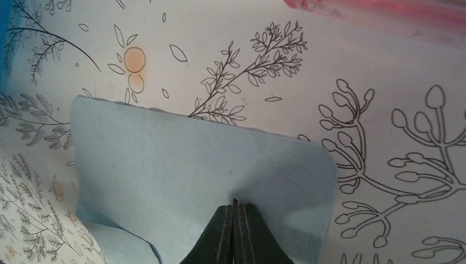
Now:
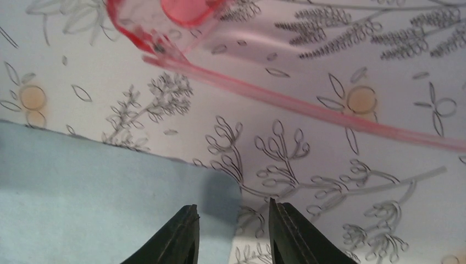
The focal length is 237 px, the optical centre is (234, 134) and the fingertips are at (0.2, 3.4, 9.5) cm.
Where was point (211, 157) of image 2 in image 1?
[323, 134]
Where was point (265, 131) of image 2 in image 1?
[412, 103]
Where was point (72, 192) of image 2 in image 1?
[154, 167]
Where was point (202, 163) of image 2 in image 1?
[309, 140]
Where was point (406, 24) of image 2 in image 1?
out of view
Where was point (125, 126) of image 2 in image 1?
[220, 91]
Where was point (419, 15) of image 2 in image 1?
out of view
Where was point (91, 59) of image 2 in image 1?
[190, 13]
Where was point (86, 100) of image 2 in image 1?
[182, 61]
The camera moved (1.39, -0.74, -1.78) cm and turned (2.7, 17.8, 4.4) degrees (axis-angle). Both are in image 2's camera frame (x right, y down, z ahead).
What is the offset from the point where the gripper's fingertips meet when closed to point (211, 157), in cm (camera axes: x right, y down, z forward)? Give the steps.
In image 1: (323, 134)
Lens distortion: small
With the camera's turn undone = (323, 134) rotated by (-2.7, -17.8, -4.4) degrees = (246, 141)
Disparity in x = 246 - 211 = 35 px
Pixels from centre = 246 - 234 = 12 px
Depth = (focal length * move right - pixels from centre * move ahead) / disparity = (237 * 1.39 - 12 * (-1.78)) / 35 = (329.43 - (-21.36)) / 35 = 350.79 / 35 = 10.0 cm
Right of the camera = (x - centre x) * depth / focal length = (211 - 234) * 10.0 / 237 = -1.0 cm
Down from the camera = (y - centre y) * depth / focal length = (157 - 134) * 10.0 / 237 = 1.0 cm
Offset = (right, down, depth) - fingertips = (-1.0, 1.0, 10.0) - (0.2, 3.4, 9.5) = (-1.2, -2.4, 0.5) cm
Between the fingers? no
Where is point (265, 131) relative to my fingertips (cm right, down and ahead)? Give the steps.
In image 1: (412, 103)
Lens distortion: small
With the camera's turn undone = (412, 103) rotated by (-2.7, -17.8, -4.4) degrees = (314, 109)
Disparity in x = 314 - 265 = 49 px
Pixels from centre = 314 - 234 = 80 px
Depth = (focal length * move right - pixels from centre * move ahead) / disparity = (237 * 1.39 - 80 * (-1.78)) / 49 = (329.43 - (-142.4)) / 49 = 471.83 / 49 = 9.6 cm
Right of the camera = (x - centre x) * depth / focal length = (265 - 234) * 9.6 / 237 = 1.3 cm
Down from the camera = (y - centre y) * depth / focal length = (131 - 134) * 9.6 / 237 = -0.1 cm
Offset = (right, down, depth) - fingertips = (1.3, -0.1, 9.6) - (0.2, 3.4, 9.5) = (1.1, -3.5, 0.1) cm
Between the fingers? no
